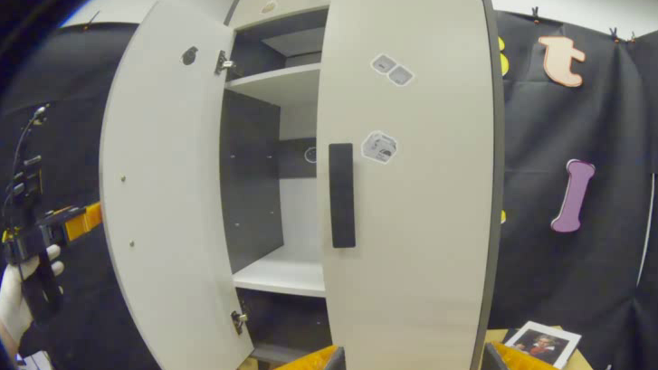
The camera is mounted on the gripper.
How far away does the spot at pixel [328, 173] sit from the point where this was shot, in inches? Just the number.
16.1
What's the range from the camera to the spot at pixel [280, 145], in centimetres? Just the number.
82.3
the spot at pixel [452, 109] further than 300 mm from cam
Yes.
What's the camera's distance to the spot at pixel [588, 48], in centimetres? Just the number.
67.6
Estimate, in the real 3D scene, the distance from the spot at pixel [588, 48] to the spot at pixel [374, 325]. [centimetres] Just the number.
131.9
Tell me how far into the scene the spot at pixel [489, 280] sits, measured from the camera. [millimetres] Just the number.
385
